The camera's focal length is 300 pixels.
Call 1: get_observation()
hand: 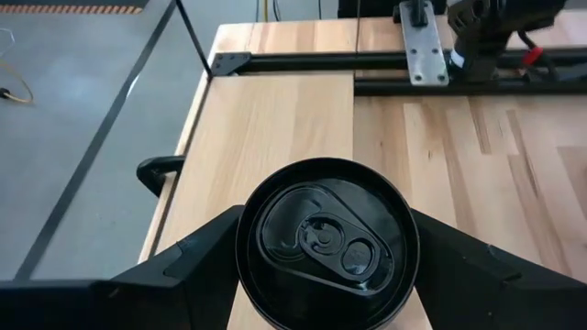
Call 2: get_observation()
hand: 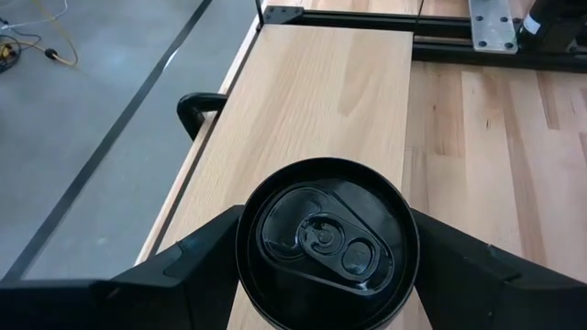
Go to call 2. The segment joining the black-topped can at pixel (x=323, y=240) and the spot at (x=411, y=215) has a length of 0.027 m.
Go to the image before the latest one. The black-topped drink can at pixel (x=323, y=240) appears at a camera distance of 0.087 m.
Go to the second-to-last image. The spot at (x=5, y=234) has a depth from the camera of 1.353 m.
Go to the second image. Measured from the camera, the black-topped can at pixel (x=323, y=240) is 0.088 m away.
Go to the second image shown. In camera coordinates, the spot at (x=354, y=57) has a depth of 0.356 m.
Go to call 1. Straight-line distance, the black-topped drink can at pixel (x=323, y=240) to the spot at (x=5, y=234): 1.869 m.
